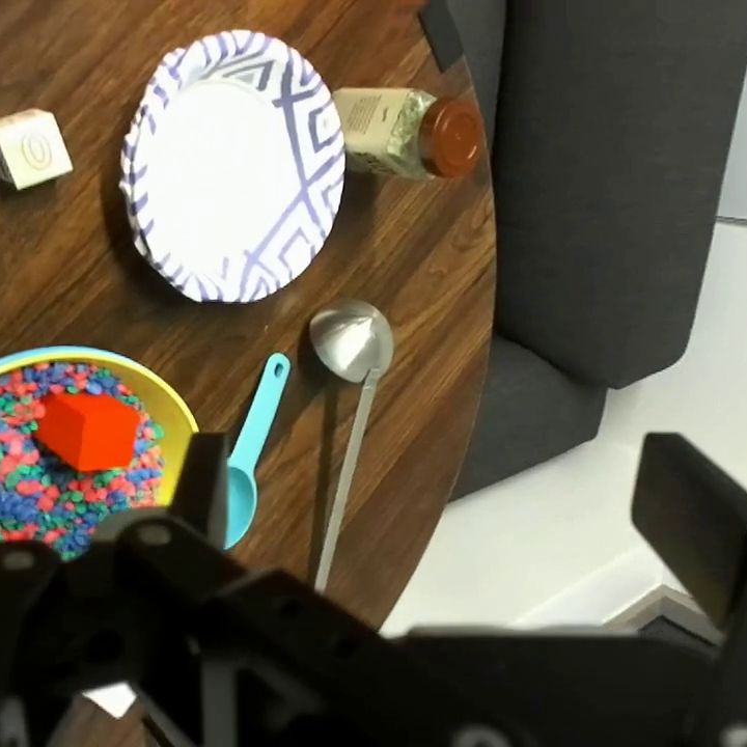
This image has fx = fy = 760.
the orange block, width
Use inches. Leave out the unit.
1.5
How far is the yellow bowl from where the picture was taken? Use inches. Leave out the unit.
16.5
how far between the pale cube near (27, 149) and the metal ladle near (353, 343)
Use inches. Leave out the unit.
9.8
